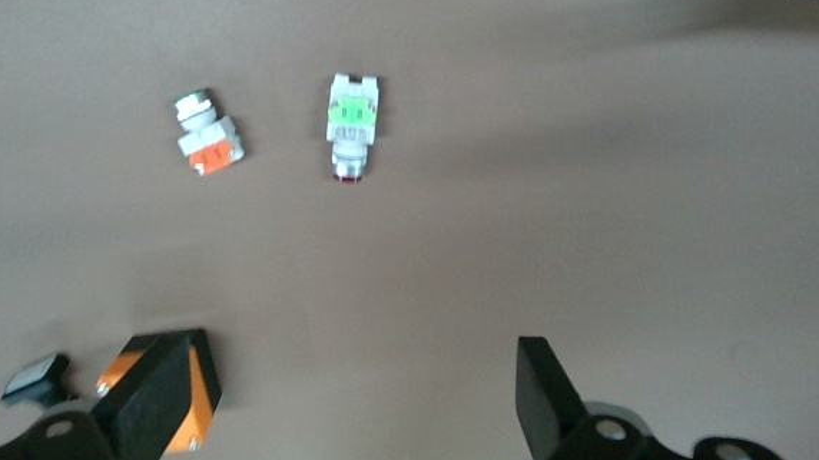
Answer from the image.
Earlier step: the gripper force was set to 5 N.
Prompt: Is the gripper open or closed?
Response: The gripper is open.

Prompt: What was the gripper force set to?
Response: The gripper force was set to 5 N.

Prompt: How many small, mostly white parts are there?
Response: Two

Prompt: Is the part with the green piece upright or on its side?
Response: It is lying on its side.

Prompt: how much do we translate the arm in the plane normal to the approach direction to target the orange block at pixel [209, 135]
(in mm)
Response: 128 millimetres to the left and 56 millimetres up, roughly.

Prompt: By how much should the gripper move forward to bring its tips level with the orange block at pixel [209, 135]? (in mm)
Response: Something like 271 millimetres.

